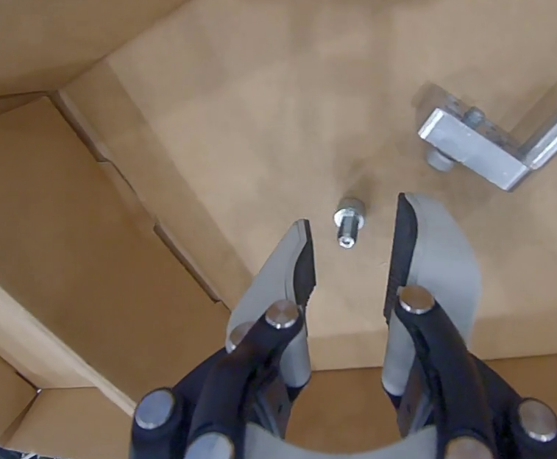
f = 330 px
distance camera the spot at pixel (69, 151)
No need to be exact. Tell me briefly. The spot at pixel (69, 151) sits 0.17 m from the camera.
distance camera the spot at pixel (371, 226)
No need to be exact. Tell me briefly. The spot at pixel (371, 226) sits 0.14 m from the camera.
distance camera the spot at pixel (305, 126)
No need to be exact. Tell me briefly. The spot at pixel (305, 126) sits 0.13 m from the camera.
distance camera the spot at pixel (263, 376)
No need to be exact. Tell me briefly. The spot at pixel (263, 376) sits 0.08 m from the camera.
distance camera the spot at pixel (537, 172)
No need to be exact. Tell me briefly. The spot at pixel (537, 172) sits 0.10 m from the camera.
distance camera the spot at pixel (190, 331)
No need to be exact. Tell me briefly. The spot at pixel (190, 331) sits 0.20 m from the camera.
